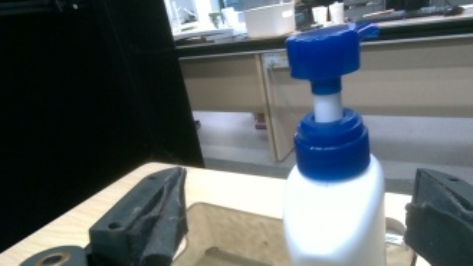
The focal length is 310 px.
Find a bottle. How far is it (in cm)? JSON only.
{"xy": [334, 236], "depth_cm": 13.0}
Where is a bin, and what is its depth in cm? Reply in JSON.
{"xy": [203, 210], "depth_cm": 40.3}
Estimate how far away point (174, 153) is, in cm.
165.3
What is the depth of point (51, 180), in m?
1.261
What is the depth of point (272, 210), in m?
0.493
